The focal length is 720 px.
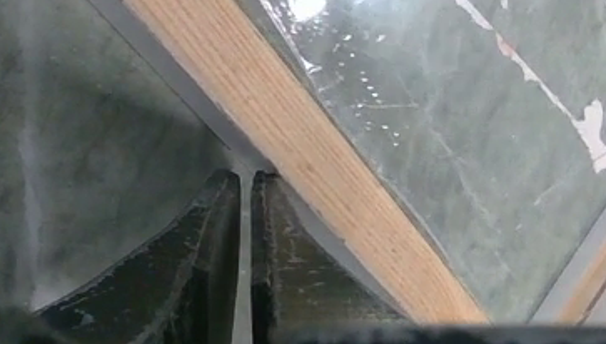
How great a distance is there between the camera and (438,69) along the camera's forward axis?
0.189 meters

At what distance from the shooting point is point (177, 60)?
13.2 cm

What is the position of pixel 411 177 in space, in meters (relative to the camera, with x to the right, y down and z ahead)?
(0.029, 0.001, 0.195)

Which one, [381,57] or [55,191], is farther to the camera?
[381,57]

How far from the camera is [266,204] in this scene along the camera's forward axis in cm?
12.0

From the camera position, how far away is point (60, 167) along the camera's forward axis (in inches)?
5.34

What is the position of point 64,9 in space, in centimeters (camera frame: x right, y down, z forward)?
(-4.3, -2.9, 12.7)

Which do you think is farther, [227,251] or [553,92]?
[553,92]

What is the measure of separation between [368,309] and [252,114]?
0.072m

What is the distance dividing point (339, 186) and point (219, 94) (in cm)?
4.1

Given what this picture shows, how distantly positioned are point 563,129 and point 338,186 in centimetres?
10.0

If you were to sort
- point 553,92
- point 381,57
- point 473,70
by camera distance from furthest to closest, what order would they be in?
point 553,92 → point 473,70 → point 381,57

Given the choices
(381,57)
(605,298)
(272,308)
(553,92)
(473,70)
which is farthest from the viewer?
(605,298)

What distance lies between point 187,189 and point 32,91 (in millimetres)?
40

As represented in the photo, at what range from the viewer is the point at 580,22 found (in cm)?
22.1

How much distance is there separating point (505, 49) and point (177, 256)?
0.448 ft

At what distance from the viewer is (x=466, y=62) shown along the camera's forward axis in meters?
0.195

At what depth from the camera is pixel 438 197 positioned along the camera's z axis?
0.670 ft

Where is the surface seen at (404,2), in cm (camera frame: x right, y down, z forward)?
(2.5, -4.2, 17.5)

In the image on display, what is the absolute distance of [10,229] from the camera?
13.4cm

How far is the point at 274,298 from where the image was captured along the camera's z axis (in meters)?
0.085

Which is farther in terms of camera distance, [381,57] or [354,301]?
[381,57]

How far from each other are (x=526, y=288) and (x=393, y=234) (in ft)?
0.271
